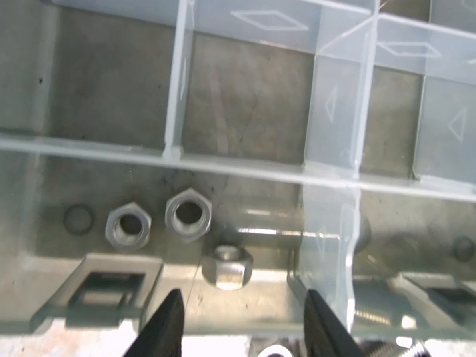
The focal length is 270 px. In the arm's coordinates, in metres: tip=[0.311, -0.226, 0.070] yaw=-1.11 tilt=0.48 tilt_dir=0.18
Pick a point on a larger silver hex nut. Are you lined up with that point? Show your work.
Larger silver hex nut: pixel (127, 228)
Going straight down, the gripper lands at: (229, 259)
Gap right in the image ~ -0.052 m
Gap up in the image ~ 0.011 m
Image right, in the arm's axes = (cos(yaw), sin(yaw)) = (cos(-1.11), sin(-1.11)) = (0.445, -0.896)
Image up, in the arm's axes = (-sin(yaw), cos(yaw)) = (0.896, 0.445)
Move = gap right * image right + gap up * image up = -0.052 * (0.445, -0.896) + 0.011 * (0.896, 0.445) = (-0.013, 0.051) m
Target = tip + move = (0.311, -0.226) + (-0.013, 0.051) = (0.298, -0.175) m
Length of the move = sqrt((-0.013)**2 + 0.051**2) = 0.053 m
Lined up (within 0.02 m)? 0.053 >= 0.02, so no
